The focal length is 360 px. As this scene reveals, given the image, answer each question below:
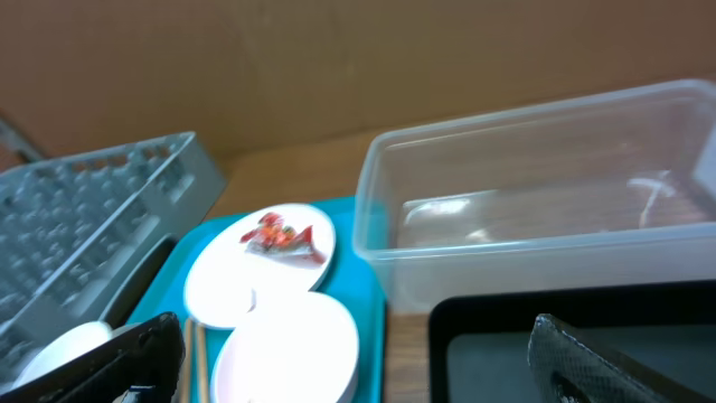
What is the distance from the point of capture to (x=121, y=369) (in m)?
0.07

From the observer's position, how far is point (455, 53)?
0.54m

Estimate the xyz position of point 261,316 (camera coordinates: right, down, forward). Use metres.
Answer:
(-0.085, 0.105, 0.327)

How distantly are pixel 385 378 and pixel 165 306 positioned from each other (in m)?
0.29

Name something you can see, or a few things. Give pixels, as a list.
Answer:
- clear tub (537, 213)

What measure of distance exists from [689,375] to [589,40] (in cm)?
43.9

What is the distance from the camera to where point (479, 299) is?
284mm

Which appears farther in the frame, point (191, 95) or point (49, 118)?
point (49, 118)

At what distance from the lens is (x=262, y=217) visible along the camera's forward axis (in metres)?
0.49

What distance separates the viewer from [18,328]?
33.8 cm

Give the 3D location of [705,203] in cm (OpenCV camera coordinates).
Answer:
(32.4, 0.3, 33.2)

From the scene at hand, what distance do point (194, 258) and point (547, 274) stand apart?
16.95 inches

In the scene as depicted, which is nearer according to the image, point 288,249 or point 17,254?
point 288,249

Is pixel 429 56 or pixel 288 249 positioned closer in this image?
pixel 288 249

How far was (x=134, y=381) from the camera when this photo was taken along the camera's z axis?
0.248ft

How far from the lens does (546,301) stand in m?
0.27

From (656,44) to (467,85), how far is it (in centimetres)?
24.8

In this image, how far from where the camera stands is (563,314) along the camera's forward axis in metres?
0.28
